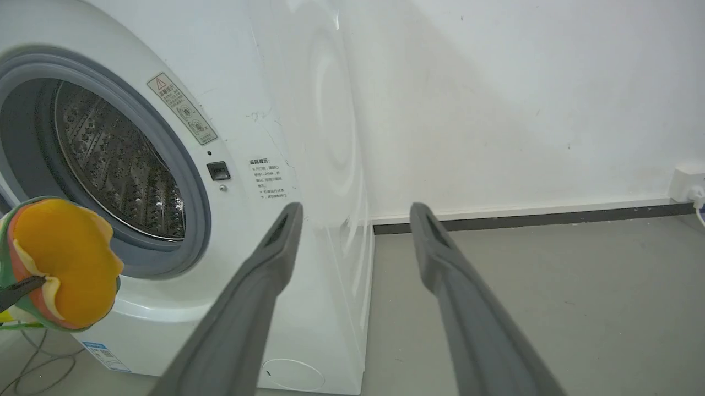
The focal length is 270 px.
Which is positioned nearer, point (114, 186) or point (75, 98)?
point (75, 98)

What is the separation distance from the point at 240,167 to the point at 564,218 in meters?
0.93

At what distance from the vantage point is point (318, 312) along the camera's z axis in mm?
382

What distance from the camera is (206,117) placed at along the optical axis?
0.927 ft

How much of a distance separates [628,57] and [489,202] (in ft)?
1.55

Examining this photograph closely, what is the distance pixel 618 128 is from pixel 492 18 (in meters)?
0.45

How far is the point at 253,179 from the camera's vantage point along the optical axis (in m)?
0.29

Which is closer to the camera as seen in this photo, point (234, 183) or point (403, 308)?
point (234, 183)

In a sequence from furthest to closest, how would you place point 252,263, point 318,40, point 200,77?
point 318,40 → point 200,77 → point 252,263

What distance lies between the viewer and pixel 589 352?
502mm

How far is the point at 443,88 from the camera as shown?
692 millimetres

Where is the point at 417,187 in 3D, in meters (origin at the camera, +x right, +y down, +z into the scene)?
(0.206, -0.026, 0.827)

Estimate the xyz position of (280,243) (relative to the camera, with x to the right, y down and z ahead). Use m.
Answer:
(-0.022, 0.015, 0.086)

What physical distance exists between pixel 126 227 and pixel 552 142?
1.02 m

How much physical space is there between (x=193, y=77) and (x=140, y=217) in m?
0.44

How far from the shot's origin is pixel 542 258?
0.72 meters

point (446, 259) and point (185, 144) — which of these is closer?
point (446, 259)

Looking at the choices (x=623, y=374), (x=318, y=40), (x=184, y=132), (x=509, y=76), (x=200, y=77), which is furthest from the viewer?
(x=509, y=76)

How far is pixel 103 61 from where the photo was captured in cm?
27.0

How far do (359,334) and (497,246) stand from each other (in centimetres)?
51.1

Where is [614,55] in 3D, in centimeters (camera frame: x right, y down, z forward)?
(62.7, -33.3, 60.6)

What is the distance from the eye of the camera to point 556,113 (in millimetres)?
684

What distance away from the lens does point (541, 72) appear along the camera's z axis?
647 millimetres
